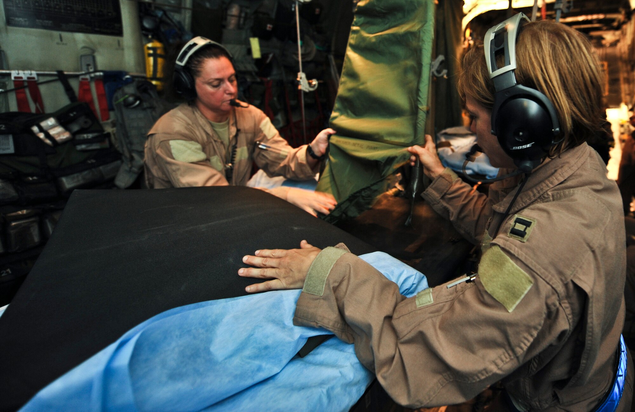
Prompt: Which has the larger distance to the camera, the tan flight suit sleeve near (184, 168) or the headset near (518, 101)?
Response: It would be the tan flight suit sleeve.

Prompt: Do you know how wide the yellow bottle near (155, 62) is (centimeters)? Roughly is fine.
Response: That'd be about 9 cm.

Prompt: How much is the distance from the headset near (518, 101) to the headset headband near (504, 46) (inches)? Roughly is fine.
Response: Roughly 3 in in a straight line.

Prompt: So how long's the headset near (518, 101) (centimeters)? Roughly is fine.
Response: That's around 22 cm.

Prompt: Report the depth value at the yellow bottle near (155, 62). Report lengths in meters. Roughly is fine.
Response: Looks like 2.07 m.

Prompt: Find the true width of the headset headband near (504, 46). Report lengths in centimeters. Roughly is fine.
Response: Around 4 cm, I'd say.

